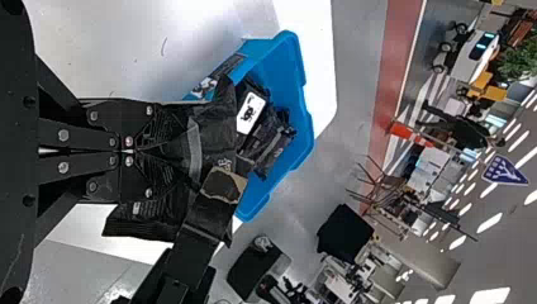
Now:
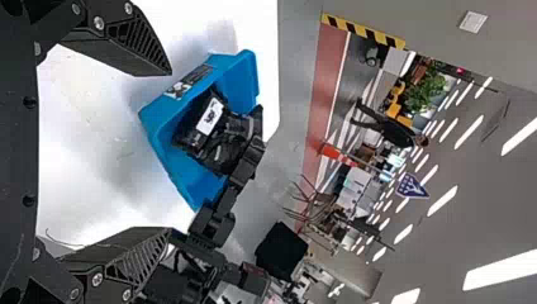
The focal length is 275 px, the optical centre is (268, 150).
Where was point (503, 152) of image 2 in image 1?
out of view
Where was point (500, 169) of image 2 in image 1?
out of view
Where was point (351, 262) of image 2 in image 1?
[423, 249]
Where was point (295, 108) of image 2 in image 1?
[360, 84]
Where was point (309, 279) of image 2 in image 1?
[375, 261]
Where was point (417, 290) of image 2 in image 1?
[505, 290]
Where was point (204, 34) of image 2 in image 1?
[235, 17]
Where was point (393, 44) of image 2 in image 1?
[489, 1]
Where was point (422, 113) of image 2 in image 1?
[522, 80]
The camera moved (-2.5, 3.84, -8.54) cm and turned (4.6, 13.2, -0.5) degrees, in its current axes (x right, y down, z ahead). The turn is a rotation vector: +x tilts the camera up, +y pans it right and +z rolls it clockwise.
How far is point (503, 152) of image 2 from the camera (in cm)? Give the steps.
Same point in image 1: out of view, so can't triangulate
Estimated depth ≈ 433.8 cm
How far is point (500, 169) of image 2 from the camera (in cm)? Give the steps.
Same point in image 1: out of view, so can't triangulate
Estimated depth ≈ 418.5 cm
